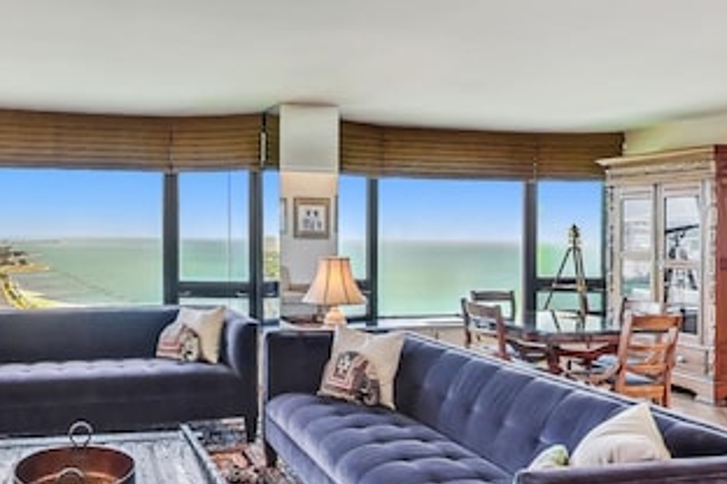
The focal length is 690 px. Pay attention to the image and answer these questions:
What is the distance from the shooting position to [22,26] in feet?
10.5

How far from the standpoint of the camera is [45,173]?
17.6 feet

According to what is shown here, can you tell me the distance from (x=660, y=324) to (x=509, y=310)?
230 cm

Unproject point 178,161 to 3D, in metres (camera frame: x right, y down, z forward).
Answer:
(-1.56, -0.67, 5.58)

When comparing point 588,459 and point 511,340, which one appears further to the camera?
point 511,340

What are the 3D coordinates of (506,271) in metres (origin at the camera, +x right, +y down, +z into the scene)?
(1.33, 0.31, 7.23)

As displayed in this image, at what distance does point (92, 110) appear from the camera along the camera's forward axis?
5198 millimetres

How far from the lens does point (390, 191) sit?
661 cm

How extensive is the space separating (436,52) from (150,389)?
257 centimetres

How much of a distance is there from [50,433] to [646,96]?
15.8 ft

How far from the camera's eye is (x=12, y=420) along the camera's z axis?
140 inches

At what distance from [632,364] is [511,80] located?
6.37 feet

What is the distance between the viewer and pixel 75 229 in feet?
18.0

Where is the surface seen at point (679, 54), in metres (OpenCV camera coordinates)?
(1.72, -1.04, 4.45)

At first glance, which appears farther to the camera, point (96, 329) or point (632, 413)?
point (96, 329)

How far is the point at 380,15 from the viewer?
3432 millimetres

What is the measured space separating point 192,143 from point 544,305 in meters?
3.89

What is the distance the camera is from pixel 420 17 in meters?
3.50

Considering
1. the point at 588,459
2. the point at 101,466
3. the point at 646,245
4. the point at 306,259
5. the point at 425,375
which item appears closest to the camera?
the point at 588,459

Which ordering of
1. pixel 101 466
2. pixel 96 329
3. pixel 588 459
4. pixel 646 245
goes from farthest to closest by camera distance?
pixel 646 245, pixel 96 329, pixel 101 466, pixel 588 459

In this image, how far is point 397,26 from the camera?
362cm

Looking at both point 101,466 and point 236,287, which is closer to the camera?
point 101,466

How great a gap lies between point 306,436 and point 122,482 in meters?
1.16
